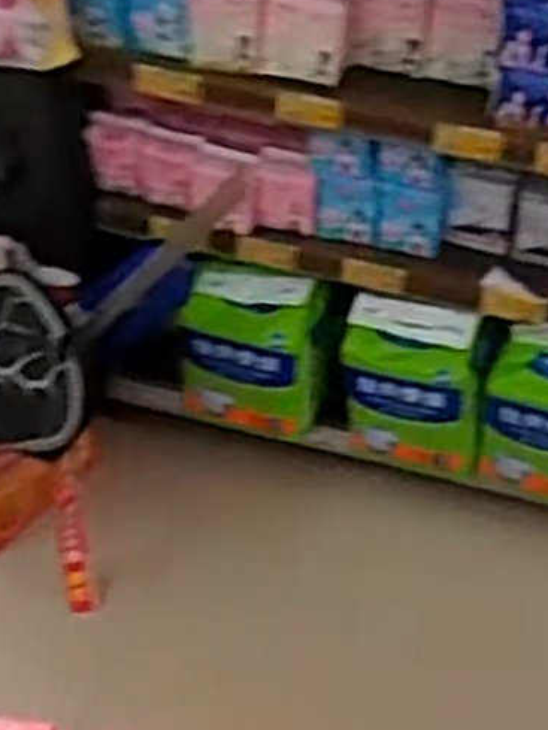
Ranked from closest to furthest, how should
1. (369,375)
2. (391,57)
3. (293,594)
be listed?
1. (391,57)
2. (369,375)
3. (293,594)

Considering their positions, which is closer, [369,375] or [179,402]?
[369,375]

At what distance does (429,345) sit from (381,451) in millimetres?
202

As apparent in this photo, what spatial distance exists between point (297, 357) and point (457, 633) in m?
0.566

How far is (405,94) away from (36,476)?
28.77 inches

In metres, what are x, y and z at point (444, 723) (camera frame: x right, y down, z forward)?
(0.280, 0.589, 1.820)

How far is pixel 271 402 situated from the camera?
5.444 feet

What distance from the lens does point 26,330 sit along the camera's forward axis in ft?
4.595

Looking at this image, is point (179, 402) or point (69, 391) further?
point (179, 402)

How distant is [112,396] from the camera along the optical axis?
1.818m

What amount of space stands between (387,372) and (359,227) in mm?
204

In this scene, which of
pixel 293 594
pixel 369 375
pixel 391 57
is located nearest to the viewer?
pixel 391 57

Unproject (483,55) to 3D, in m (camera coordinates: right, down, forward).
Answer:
(0.257, -0.379, 1.364)

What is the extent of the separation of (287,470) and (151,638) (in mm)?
322

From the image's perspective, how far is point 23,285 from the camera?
1.398 meters

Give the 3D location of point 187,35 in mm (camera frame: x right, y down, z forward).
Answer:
(-102, -401, 1397)

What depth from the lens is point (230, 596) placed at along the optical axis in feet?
5.660

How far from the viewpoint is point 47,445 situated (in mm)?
1445

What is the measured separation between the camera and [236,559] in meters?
1.719

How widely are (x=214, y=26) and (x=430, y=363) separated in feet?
1.710

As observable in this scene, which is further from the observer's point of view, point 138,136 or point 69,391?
point 138,136

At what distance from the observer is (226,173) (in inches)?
59.66

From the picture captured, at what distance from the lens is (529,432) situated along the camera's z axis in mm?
1534
